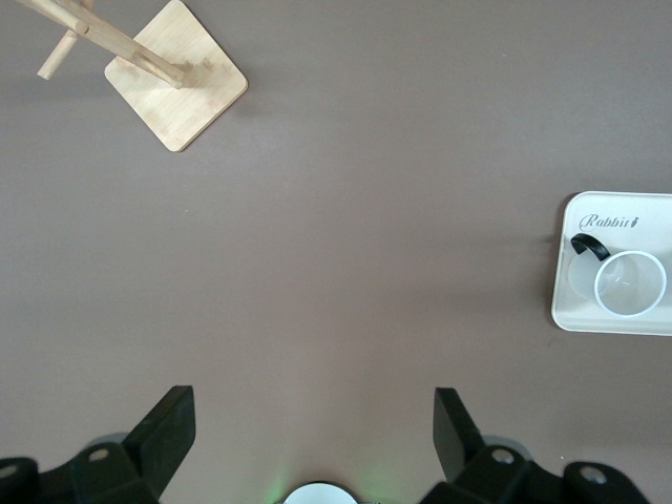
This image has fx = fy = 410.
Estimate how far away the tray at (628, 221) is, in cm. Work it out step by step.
Physical size ≈ 22.0 cm
Edges: (611, 332), (617, 192)
Size in pixels = √((617 - 611)² + (332 - 192)²) = 140 px
Distance = focal length · physical size / size in pixels = 410 · 22.0 / 140 = 64.4 cm
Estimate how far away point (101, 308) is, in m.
0.680
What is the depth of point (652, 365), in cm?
65.9
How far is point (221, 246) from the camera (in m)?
0.654
